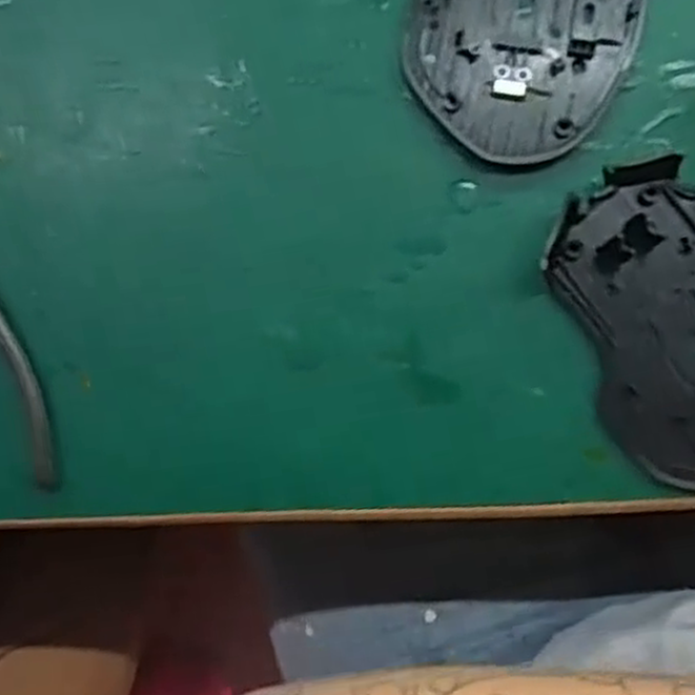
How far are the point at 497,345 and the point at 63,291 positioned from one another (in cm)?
15.6

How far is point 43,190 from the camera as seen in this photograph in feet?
0.962

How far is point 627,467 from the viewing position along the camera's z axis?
0.926 ft

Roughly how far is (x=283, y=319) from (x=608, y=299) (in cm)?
11.1

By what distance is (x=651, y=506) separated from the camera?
280 mm

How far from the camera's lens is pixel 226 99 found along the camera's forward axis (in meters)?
0.294

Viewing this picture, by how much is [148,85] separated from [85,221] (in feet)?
0.178

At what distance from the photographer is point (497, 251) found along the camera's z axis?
0.287m

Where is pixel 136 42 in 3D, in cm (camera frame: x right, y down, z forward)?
(-7.7, -11.1, 29.6)

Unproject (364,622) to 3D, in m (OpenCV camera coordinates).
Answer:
(0.008, 0.147, 0.436)

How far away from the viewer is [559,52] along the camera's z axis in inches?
11.22

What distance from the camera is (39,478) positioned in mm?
287

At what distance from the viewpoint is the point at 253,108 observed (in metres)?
0.294

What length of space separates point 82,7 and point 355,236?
131 mm

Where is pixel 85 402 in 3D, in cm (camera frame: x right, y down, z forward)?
(-9.5, 2.0, 28.9)

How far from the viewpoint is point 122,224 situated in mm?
291

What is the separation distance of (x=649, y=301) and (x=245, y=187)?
143mm

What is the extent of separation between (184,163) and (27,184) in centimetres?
5.9
